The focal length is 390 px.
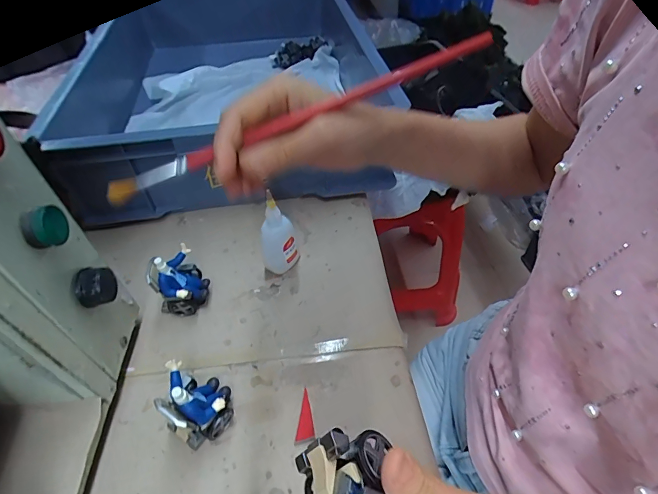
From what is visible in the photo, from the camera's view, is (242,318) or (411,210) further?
(411,210)

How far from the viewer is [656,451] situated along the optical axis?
201 millimetres

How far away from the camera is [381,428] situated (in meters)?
0.319

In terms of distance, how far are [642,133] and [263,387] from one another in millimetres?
318

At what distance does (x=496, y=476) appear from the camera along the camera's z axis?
324 millimetres

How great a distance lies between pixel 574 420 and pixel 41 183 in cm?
40.7

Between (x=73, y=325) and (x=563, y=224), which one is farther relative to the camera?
(x=73, y=325)

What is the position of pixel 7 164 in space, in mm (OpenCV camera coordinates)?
(-202, -52, 245)

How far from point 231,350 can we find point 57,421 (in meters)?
0.142

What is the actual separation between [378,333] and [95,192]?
1.235 feet

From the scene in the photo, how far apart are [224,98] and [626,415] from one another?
2.323 feet

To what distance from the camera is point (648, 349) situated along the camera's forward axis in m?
0.198

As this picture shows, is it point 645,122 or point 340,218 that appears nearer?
point 645,122

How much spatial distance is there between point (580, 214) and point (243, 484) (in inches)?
11.67

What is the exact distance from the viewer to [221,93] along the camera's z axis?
70.1 cm

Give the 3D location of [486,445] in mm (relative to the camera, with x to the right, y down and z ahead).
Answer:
(138, 175, 342)

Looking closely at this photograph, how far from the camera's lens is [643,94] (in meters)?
0.195

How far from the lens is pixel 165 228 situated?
1.625 ft

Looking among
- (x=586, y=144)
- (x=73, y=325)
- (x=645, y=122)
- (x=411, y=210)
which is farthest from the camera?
(x=411, y=210)

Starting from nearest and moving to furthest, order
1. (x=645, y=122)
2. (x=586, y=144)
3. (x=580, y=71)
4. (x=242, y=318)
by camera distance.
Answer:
(x=645, y=122), (x=586, y=144), (x=580, y=71), (x=242, y=318)

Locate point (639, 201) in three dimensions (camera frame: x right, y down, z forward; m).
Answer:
(0.158, -0.023, 0.198)

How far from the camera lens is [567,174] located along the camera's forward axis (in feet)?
0.776

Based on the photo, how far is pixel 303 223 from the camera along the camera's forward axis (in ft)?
1.583
